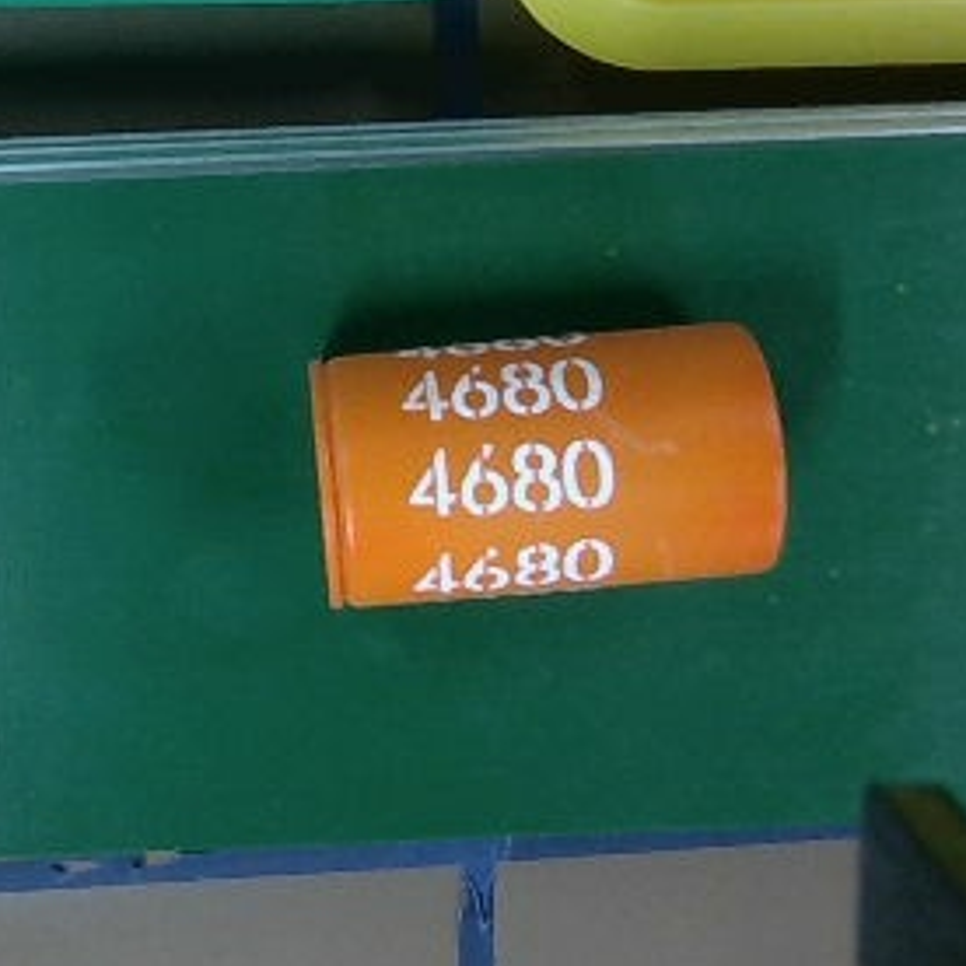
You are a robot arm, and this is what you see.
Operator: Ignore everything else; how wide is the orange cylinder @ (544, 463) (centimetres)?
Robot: 4.6 centimetres
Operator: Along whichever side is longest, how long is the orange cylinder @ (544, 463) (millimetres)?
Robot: 82 millimetres
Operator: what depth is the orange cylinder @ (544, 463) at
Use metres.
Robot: 0.286 metres
